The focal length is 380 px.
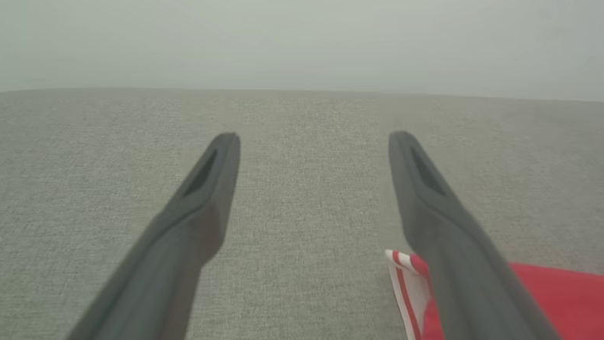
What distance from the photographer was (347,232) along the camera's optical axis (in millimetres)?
287

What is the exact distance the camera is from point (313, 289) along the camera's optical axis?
0.821 feet

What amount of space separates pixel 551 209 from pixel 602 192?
0.241 feet

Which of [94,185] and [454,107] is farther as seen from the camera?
[454,107]

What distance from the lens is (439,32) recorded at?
0.636 meters

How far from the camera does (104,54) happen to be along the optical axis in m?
0.620

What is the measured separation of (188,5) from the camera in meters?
0.582

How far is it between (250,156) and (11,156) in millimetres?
212

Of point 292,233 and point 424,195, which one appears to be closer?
point 424,195

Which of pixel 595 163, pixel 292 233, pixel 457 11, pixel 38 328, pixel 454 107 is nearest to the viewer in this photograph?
pixel 38 328

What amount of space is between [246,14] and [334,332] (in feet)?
1.688

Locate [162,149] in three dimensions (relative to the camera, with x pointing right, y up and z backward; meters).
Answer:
(-0.130, 0.021, -0.365)

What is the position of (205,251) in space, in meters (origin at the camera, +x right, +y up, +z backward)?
(-0.020, -0.016, -0.083)

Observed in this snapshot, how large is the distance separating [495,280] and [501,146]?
0.385 m

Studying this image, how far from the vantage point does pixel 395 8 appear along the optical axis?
1.986 feet

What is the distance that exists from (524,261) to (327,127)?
22.6cm

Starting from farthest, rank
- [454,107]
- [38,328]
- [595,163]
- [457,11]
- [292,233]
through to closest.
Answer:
[457,11] → [454,107] → [595,163] → [292,233] → [38,328]

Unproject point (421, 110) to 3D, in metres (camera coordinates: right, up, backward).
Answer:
(0.148, 0.075, -0.463)

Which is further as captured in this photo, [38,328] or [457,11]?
[457,11]

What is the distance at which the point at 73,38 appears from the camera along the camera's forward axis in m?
0.603

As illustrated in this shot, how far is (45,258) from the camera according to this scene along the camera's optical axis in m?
0.265

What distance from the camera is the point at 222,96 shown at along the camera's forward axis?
0.477 m

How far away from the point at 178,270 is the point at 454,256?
4.9cm
